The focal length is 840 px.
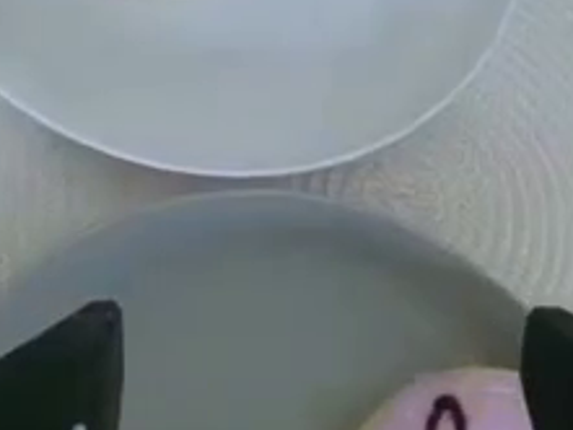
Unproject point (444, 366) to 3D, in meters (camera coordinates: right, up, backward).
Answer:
(0.043, -0.041, -0.230)

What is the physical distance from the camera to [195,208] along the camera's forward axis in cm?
22.3

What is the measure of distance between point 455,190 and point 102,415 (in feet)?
0.608

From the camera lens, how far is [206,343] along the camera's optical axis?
22.4 cm

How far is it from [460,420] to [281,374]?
4.9 cm

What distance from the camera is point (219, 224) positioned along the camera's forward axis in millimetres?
225

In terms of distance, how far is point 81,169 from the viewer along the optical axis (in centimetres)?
24.0

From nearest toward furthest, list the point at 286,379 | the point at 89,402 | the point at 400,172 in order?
the point at 89,402 → the point at 286,379 → the point at 400,172

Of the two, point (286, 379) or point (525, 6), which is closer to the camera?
point (286, 379)

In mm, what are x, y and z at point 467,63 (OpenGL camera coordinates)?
(54, 45, -254)

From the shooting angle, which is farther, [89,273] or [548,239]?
[548,239]

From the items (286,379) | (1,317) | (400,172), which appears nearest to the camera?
(1,317)

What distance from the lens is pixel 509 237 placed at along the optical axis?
0.262 m

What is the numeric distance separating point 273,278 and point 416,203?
0.056 meters

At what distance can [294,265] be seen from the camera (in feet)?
0.753

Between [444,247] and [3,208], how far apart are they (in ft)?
0.404

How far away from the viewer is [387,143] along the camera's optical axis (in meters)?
0.240

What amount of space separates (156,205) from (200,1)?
0.075m

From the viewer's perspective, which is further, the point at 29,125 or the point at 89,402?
the point at 29,125

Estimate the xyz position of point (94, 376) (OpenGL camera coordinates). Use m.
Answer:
(-0.021, -0.018, -0.091)

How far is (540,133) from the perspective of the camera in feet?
0.904

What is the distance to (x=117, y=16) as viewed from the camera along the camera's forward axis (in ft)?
0.825
